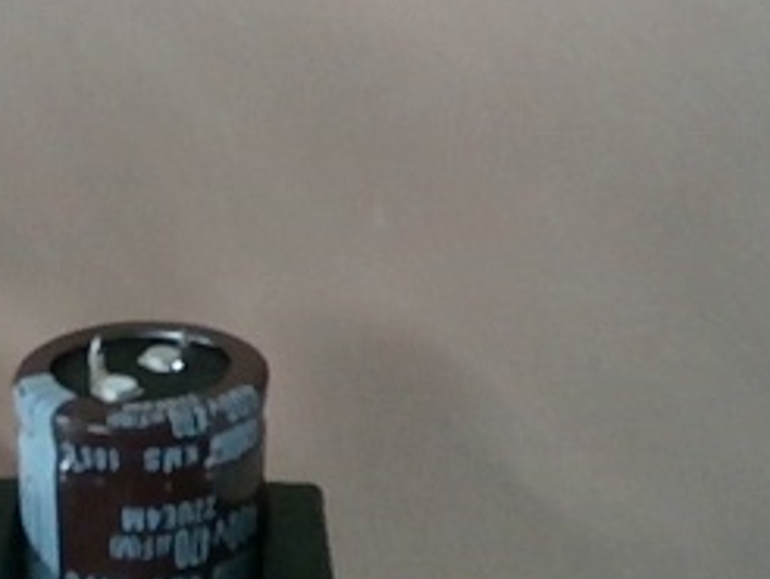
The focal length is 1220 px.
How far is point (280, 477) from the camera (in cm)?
22.3
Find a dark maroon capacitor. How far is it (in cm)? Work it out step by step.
Position in the image: (136, 577)
Edge pixels: (26, 549), (261, 549)
Size in the image = 261 - 26 = 235 px
True size ~ 2.7 cm
Distance = focal length * true size / size in the image = 1220 * 2.7 / 235 = 14.0 cm
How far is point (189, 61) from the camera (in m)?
0.209
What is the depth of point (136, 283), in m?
0.222
